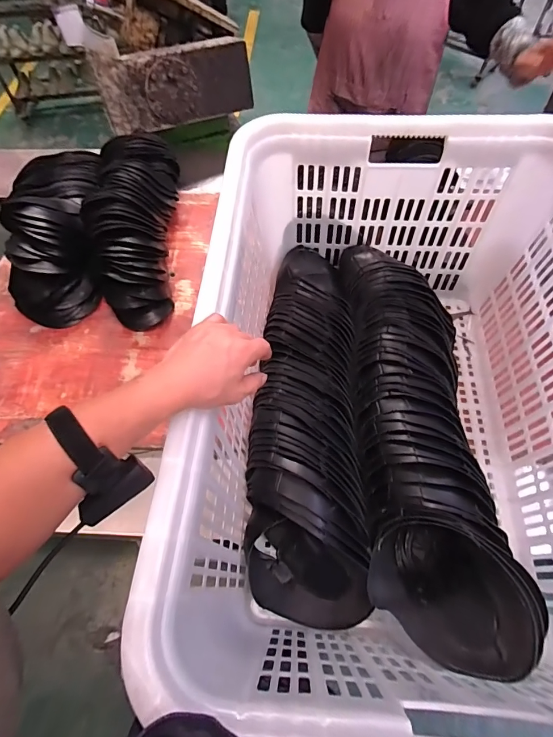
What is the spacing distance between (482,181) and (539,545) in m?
0.637

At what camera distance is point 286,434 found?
651 mm

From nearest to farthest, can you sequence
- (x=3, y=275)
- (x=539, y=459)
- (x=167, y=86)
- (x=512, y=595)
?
(x=512, y=595) → (x=539, y=459) → (x=3, y=275) → (x=167, y=86)

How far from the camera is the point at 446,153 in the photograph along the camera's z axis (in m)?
0.672

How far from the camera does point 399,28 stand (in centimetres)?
102.4

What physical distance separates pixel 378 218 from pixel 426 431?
44.0cm

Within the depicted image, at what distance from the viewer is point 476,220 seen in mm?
771

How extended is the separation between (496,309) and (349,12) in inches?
35.50

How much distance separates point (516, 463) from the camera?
717 millimetres

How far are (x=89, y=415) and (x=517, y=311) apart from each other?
2.525 ft

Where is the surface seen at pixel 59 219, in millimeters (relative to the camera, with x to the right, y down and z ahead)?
(-497, -342, 899)

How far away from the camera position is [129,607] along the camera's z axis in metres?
0.322

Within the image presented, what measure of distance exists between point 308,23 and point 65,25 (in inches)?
28.74

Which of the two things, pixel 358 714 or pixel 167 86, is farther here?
pixel 167 86

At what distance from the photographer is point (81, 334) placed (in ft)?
3.023

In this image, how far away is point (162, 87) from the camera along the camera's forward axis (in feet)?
3.874

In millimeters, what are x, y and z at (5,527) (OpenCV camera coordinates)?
(-198, 116, 286)

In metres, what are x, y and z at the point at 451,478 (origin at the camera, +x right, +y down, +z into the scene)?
(0.270, 0.170, 0.605)

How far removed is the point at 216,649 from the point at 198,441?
9.33 inches

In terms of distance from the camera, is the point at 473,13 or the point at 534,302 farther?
the point at 473,13

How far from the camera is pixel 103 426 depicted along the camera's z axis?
1.088 ft

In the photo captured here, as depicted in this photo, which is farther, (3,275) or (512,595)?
(3,275)

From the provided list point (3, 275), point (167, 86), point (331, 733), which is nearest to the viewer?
point (331, 733)
